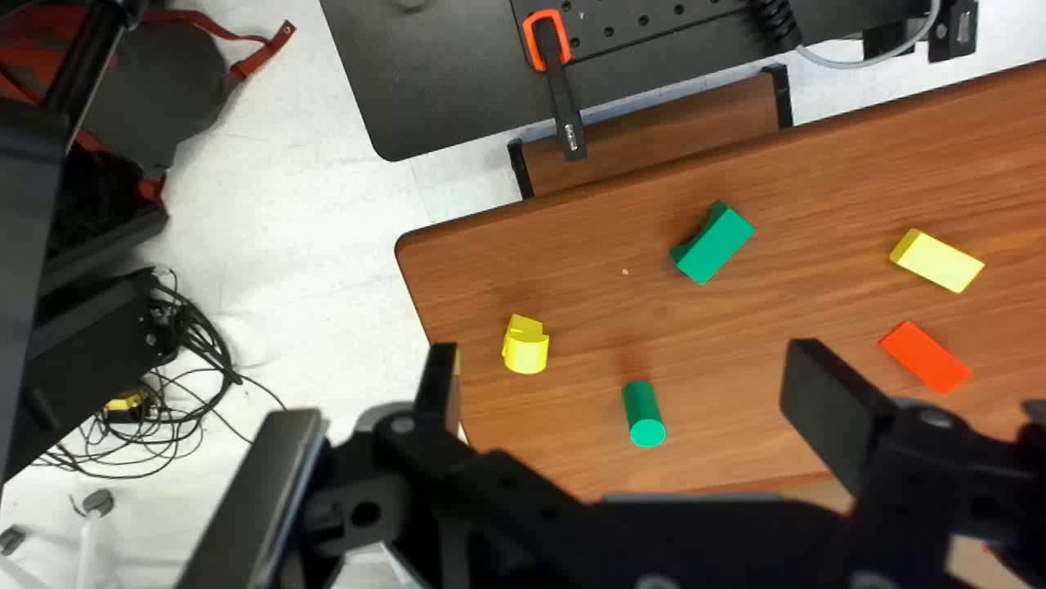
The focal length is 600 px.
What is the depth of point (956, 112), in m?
0.45
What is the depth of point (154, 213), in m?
1.39
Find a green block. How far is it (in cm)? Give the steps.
Position in the image: (699, 256)
Opposite edges: (684, 273), (737, 214)
Apparent size = √((737 − 684)² + (273 − 214)²) = 79 px
True size ≈ 6.3 cm
Depth = focal length × true size ÷ apparent size = 600 × 6.3 ÷ 79 = 47.8 cm
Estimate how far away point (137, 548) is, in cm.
195.4
